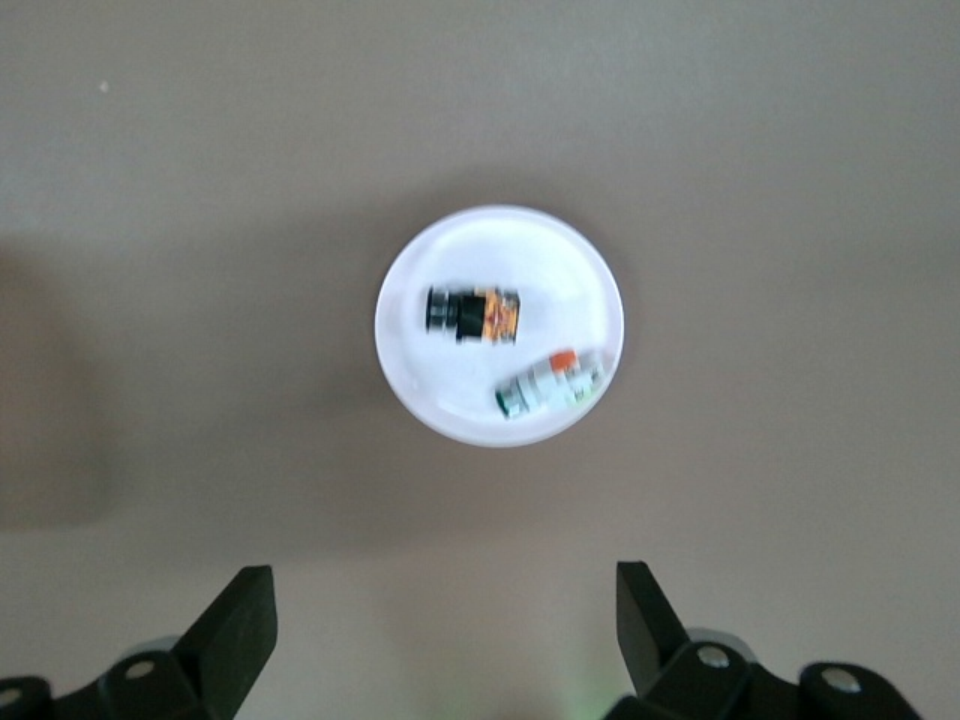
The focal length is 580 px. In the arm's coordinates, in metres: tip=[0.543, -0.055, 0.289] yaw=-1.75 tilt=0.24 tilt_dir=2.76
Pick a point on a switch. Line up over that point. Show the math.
Switch: pixel (471, 314)
Where the gripper would land: (483, 311)
Gap right in the picture: about -0.008 m
Gap up in the picture: about -0.002 m
Picture right, in the arm's axes = (cos(yaw), sin(yaw)) = (cos(-1.75), sin(-1.75)) = (-0.178, -0.984)
Picture up, in the arm's axes = (-sin(yaw), cos(yaw)) = (0.984, -0.178)
Move = gap right * picture right + gap up * picture up = -0.008 * (-0.178, -0.984) + (-0.002) * (0.984, -0.178) = (-0.001, 0.008) m
New position = tip + move = (0.543, -0.055) + (-0.001, 0.008) = (0.542, -0.047) m
Distance to move = sqrt((-0.001)^2 + 0.008^2) = 0.008 m
Lined up already (within 0.02 m)? 0.008 < 0.02, so yes
